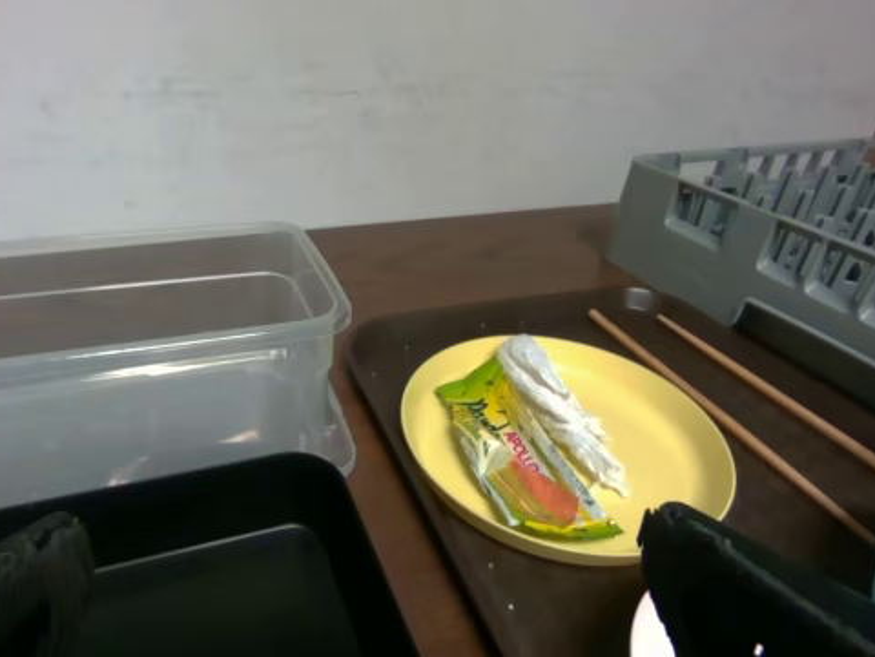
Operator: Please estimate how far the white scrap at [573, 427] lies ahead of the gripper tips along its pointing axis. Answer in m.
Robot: approx. 0.212 m
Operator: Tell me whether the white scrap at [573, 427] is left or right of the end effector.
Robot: right
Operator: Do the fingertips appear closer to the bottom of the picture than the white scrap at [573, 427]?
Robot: yes
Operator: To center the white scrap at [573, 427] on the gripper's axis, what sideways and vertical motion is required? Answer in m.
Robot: 0.123 m to the right / 0.130 m down
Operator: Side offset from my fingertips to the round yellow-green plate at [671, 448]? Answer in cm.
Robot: 18.5 cm to the right
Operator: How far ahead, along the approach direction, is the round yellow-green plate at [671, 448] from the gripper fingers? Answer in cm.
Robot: approx. 21.4 cm
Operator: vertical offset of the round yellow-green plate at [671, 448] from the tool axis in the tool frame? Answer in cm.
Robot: 14.6 cm down
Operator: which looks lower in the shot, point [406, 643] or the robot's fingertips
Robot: point [406, 643]
